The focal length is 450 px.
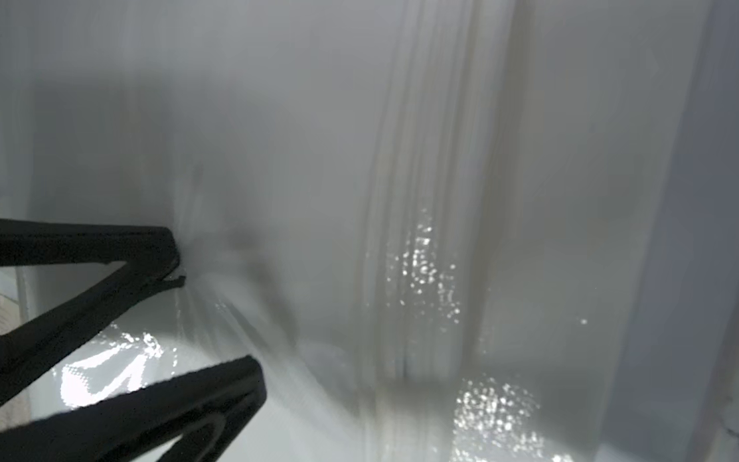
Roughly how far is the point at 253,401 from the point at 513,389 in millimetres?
66

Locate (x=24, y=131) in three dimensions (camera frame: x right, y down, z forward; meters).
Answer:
(-0.136, -0.036, 0.174)

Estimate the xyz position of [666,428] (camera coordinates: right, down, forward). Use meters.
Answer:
(0.070, 0.044, 0.104)

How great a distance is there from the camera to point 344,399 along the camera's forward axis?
133 mm

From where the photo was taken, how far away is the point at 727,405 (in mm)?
100

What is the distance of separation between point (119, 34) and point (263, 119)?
0.06 meters

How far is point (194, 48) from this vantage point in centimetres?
13.7

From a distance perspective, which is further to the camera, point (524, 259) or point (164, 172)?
point (164, 172)

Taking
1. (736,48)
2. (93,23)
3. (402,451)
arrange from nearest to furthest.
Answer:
(736,48) → (402,451) → (93,23)

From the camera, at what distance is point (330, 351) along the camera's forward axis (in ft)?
0.43

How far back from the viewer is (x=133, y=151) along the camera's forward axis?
0.15m

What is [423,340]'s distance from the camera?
12.1 cm

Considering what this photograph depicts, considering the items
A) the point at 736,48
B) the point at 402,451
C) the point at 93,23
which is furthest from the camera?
the point at 93,23

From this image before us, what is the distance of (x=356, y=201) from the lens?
121 millimetres

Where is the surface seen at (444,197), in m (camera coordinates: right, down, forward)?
(0.018, -0.007, 0.112)

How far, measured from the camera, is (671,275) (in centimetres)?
9.9

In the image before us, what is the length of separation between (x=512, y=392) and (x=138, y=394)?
0.291ft

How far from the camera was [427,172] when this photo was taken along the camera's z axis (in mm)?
112

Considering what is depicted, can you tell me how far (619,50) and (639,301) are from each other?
51mm

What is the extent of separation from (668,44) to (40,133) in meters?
0.20

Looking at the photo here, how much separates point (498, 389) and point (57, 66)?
18.0 centimetres

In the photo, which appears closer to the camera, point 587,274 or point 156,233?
point 587,274
